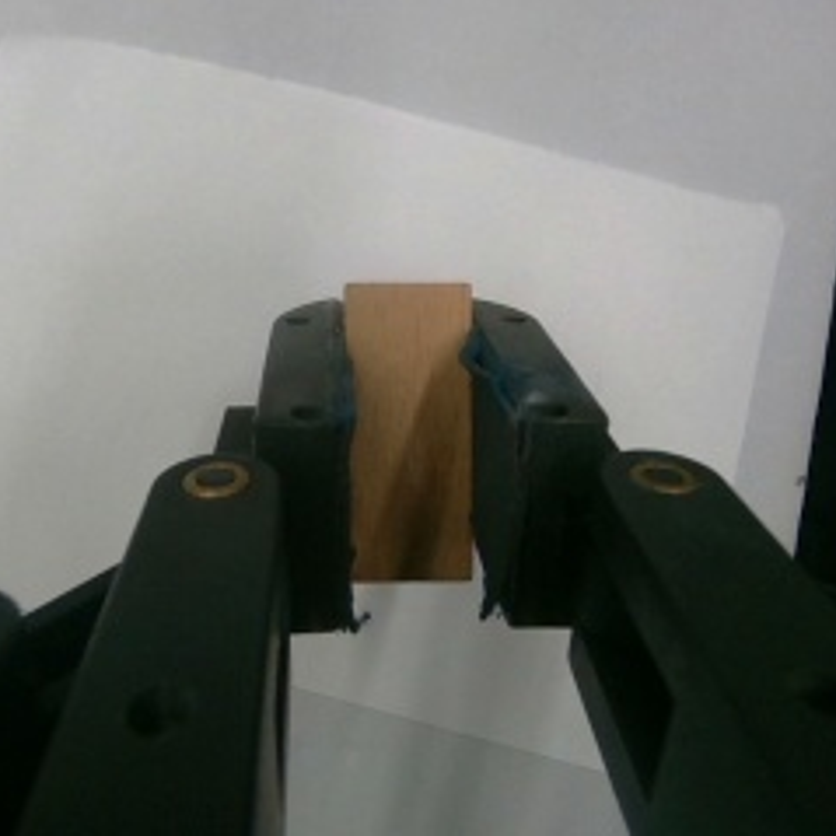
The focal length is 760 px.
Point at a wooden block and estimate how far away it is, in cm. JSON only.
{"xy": [407, 320], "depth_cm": 10.3}
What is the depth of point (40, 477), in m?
0.130
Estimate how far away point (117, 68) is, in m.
0.141
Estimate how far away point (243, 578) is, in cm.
6.4
